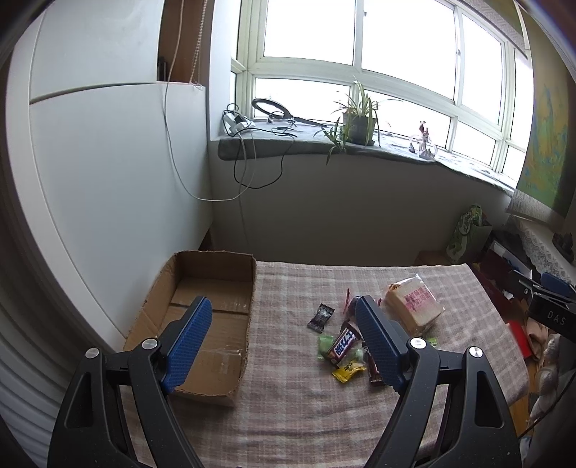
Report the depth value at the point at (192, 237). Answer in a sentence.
The point at (192, 237) lies at roughly 65.3 centimeters from the camera.

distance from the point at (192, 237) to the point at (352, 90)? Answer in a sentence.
The segment joining the point at (192, 237) and the point at (352, 90) has a length of 132.9 centimeters.

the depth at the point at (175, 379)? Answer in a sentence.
The scene depth at the point at (175, 379) is 6.7 centimeters.

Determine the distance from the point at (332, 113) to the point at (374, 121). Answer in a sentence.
The 3D distance between the point at (332, 113) and the point at (374, 121) comes to 66.9 centimeters.

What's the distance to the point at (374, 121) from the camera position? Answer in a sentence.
The distance from the camera to the point at (374, 121) is 67.9 centimeters.

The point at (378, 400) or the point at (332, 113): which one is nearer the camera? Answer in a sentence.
Comparing how far the point at (378, 400) and the point at (332, 113) are from the camera, the nearer is the point at (378, 400).

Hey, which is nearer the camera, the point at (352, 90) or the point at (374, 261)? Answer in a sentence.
Of the point at (352, 90) and the point at (374, 261), the camera is closer to the point at (374, 261).

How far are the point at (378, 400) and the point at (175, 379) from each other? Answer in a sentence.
In the real scene, the point at (378, 400) and the point at (175, 379) are separated by 30.4 centimeters, point to point.

